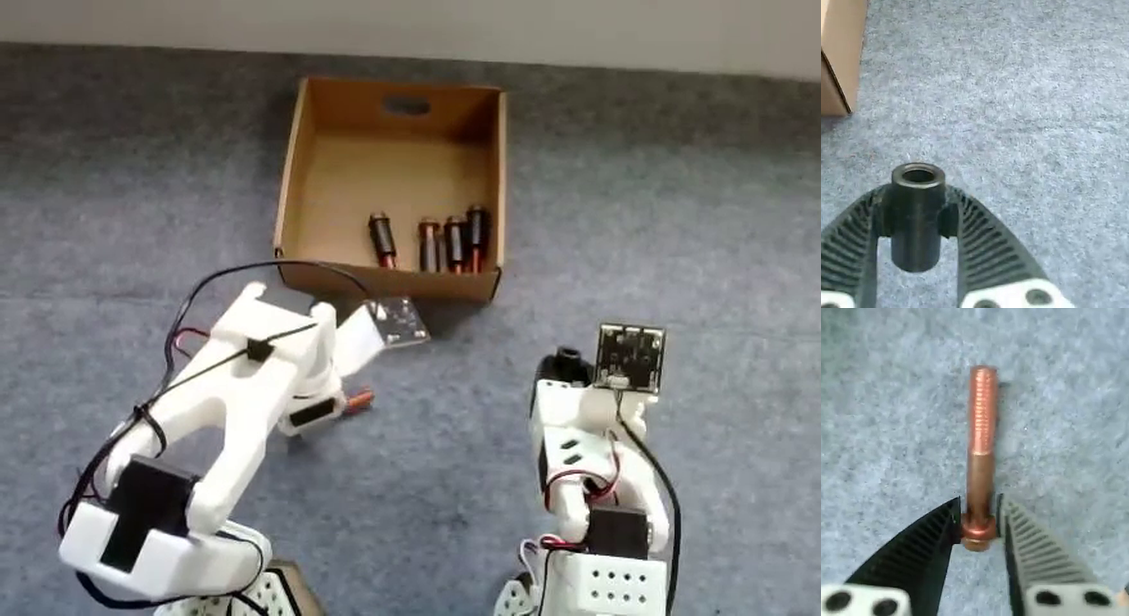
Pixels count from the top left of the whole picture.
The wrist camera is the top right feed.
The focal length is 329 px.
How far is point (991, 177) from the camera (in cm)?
18.0
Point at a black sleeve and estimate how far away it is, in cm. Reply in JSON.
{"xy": [916, 210], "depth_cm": 10.9}
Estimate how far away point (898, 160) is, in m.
0.185
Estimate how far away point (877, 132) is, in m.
0.194
